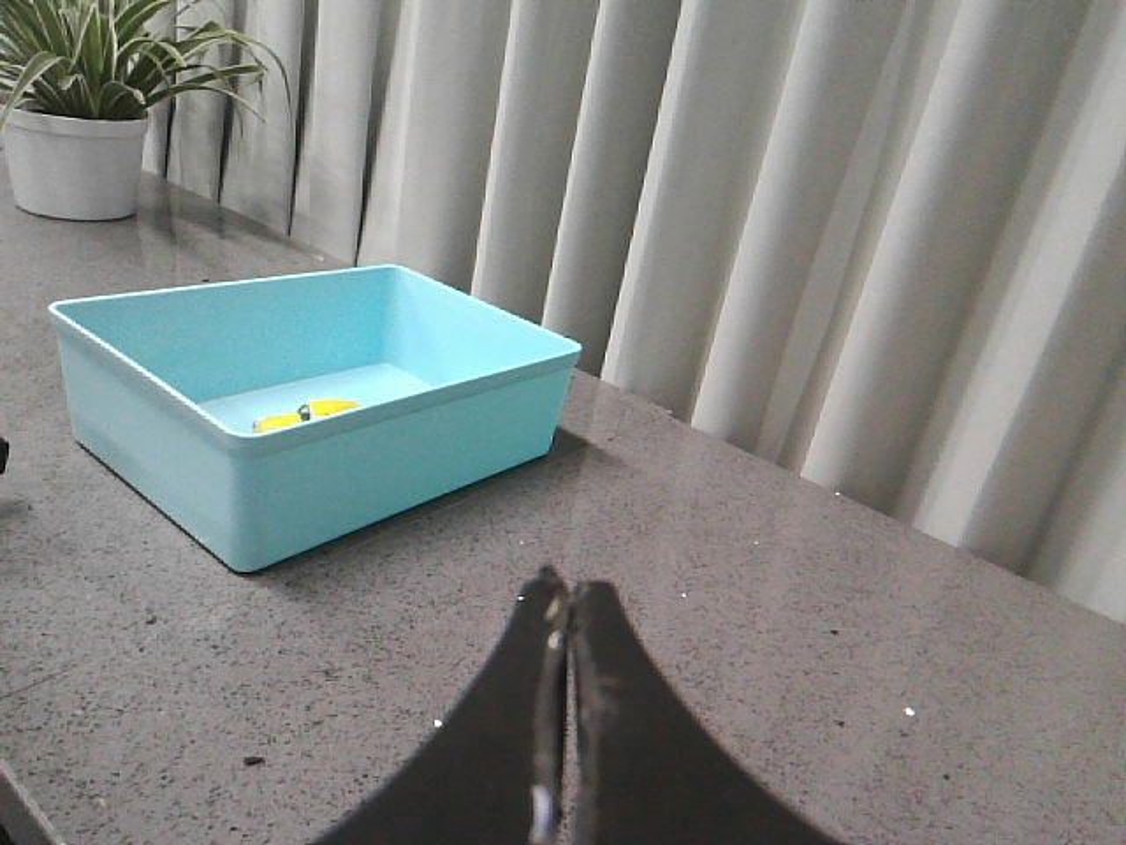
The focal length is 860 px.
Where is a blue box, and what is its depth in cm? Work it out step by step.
Pixel: (460, 382)
Edges: (83, 443), (566, 391)
Apparent size = √((566 - 83)² + (443 - 391)²) = 486 px
Actual size ≈ 35.5 cm
Distance from the camera = focal length · actual size / apparent size = 860 · 35.5 / 486 = 62.8 cm
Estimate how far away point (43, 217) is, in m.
1.100
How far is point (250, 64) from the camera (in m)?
1.199
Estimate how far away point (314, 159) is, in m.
1.172
